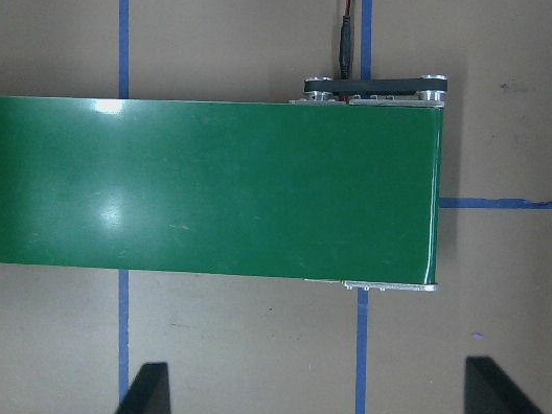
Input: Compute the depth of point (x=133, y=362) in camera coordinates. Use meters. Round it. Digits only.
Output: 0.51
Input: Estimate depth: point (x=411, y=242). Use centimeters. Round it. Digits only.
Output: 41
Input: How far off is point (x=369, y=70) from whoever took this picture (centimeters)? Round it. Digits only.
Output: 47
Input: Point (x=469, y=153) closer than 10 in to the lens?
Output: No.
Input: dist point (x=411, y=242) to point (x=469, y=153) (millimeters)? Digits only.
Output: 124
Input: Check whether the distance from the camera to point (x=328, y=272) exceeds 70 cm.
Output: No.
